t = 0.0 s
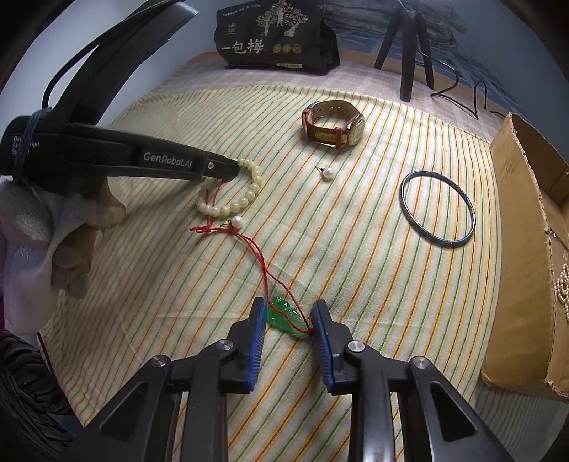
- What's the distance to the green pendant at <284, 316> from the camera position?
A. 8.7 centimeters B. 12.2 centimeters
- B.
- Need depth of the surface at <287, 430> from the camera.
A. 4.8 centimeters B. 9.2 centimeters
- B.
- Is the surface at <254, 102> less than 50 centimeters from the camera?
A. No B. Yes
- B.
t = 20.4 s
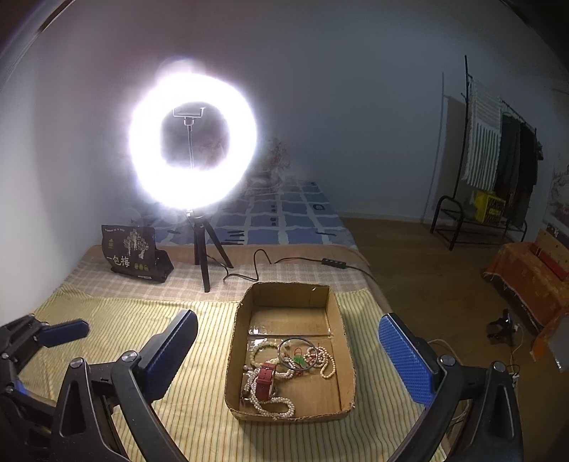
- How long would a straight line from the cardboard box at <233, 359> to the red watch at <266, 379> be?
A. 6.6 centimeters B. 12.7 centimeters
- A.
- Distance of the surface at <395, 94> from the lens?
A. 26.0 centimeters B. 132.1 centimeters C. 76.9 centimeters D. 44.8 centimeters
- B.
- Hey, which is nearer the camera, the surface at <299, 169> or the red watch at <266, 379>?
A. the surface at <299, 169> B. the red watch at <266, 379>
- B.
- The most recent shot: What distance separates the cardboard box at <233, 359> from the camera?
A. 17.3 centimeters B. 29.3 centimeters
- B.
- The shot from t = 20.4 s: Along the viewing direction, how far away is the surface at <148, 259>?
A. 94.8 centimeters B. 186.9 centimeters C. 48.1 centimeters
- C.
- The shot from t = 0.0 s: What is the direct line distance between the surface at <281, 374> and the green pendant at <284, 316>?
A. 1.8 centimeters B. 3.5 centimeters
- B.
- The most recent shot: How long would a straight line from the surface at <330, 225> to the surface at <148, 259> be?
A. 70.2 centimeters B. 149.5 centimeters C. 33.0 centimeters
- A.
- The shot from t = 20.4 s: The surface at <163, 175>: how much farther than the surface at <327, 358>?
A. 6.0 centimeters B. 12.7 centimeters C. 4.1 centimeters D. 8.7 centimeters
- A.
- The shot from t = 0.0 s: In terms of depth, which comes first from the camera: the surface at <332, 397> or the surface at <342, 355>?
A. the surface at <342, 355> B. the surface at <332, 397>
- A.
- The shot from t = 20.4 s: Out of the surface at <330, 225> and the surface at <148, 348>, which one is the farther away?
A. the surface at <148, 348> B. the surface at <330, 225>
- B.
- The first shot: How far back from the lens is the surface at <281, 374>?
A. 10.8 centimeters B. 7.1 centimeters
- A.
